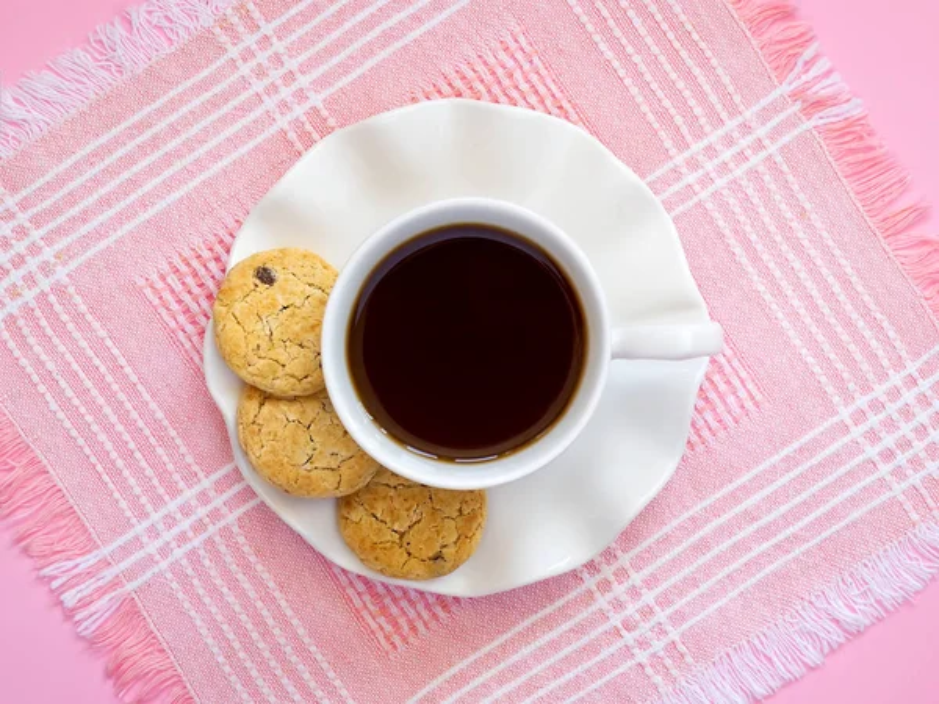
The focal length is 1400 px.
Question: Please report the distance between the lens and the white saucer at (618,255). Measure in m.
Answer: 0.427 metres

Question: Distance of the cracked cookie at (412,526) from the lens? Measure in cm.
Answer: 43.6 centimetres

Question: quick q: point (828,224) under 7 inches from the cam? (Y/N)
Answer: N

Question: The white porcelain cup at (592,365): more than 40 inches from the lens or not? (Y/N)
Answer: N

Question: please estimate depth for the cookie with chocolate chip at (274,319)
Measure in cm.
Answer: 42.0 centimetres

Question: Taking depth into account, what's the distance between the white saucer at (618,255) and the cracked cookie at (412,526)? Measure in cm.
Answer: 10.6 centimetres

